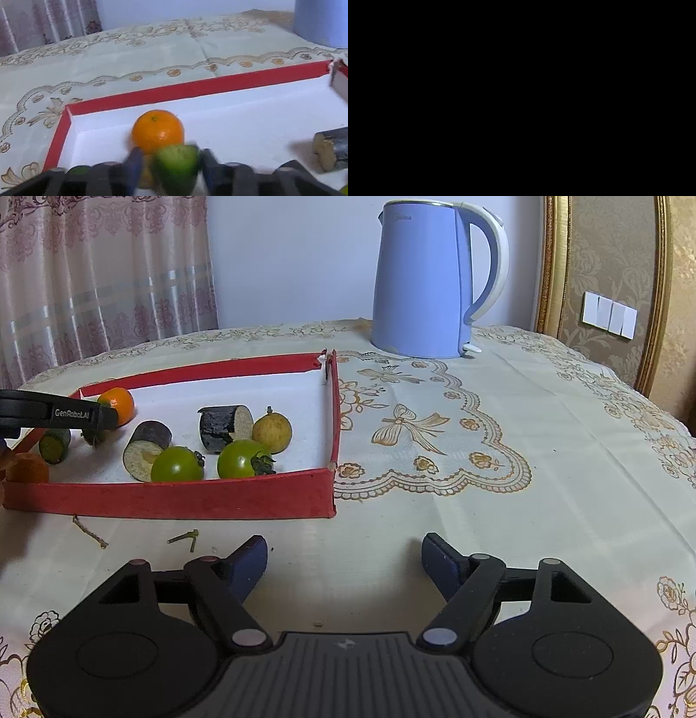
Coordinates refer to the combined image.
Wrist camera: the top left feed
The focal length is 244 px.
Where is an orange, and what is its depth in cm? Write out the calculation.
Position in the image: (157, 129)
Opposite edges: (130, 142), (180, 120)
Size in pixels = √((180 - 130)² + (142 - 120)²) = 55 px
True size ≈ 4.3 cm
Depth = focal length × true size / size in pixels = 244 × 4.3 / 55 = 19.1 cm
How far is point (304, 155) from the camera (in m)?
0.186
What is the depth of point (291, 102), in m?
0.244
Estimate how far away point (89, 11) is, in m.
1.185
